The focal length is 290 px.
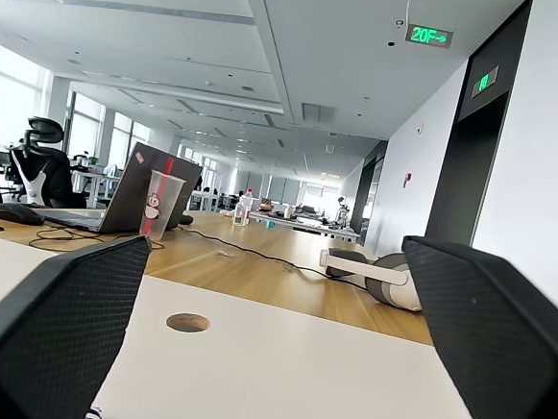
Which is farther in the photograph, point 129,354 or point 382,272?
point 382,272

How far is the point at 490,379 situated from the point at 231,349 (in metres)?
0.268

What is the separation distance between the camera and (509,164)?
160.6 cm

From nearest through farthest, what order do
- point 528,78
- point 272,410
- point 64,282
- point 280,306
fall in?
point 64,282 → point 272,410 → point 280,306 → point 528,78

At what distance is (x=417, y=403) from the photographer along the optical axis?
0.256m

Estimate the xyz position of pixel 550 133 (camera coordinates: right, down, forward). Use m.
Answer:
(1.271, -0.356, 1.370)

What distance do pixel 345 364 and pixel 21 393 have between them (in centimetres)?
30.9

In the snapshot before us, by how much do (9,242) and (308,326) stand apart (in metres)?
0.515

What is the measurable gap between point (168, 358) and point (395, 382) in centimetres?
22.1

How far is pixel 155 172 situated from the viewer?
2.318 ft

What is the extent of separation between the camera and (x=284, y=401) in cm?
22.5

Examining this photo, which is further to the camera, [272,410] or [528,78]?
[528,78]

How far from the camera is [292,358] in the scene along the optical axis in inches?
11.51

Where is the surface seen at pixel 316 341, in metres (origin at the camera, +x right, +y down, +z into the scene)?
(0.045, 0.158, 0.341)

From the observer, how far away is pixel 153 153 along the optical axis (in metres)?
0.695

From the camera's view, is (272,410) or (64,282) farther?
(272,410)

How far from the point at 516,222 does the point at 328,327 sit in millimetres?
1531

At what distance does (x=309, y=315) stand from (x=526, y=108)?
1.875 m

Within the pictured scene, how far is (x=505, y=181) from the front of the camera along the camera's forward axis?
1.606 metres

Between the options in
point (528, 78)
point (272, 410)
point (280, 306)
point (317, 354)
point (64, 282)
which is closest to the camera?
point (64, 282)

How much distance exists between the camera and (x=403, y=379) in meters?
0.294

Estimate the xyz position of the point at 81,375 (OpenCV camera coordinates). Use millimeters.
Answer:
(-44, 37, 63)

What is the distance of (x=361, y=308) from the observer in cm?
51.5
